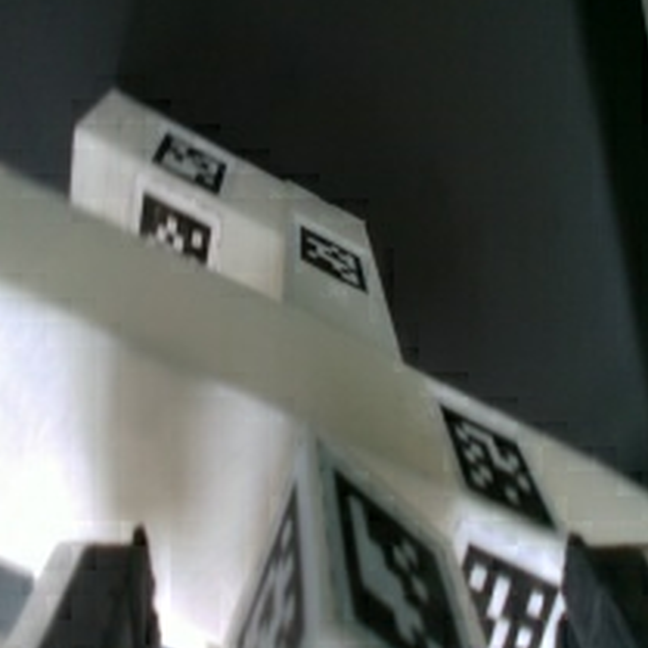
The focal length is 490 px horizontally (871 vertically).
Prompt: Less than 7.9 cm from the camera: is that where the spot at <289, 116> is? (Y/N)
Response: N

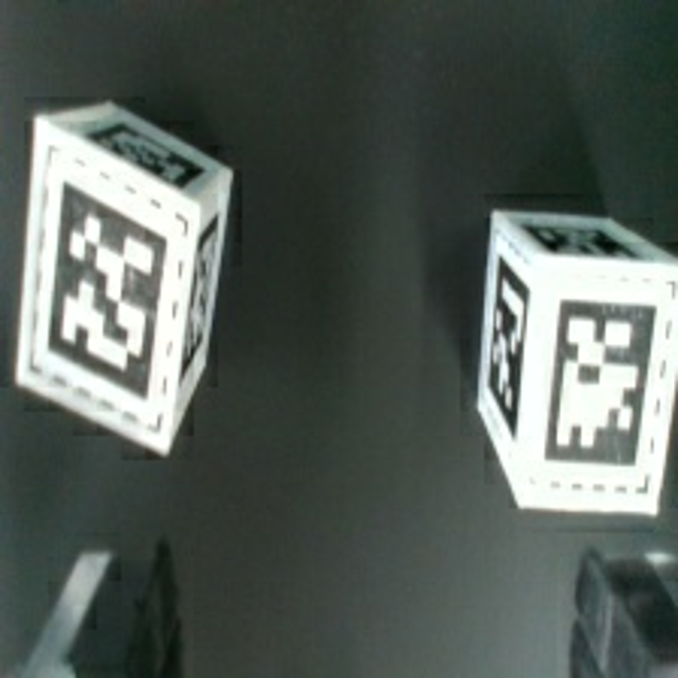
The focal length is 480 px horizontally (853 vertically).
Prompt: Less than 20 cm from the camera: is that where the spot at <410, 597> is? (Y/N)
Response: Y

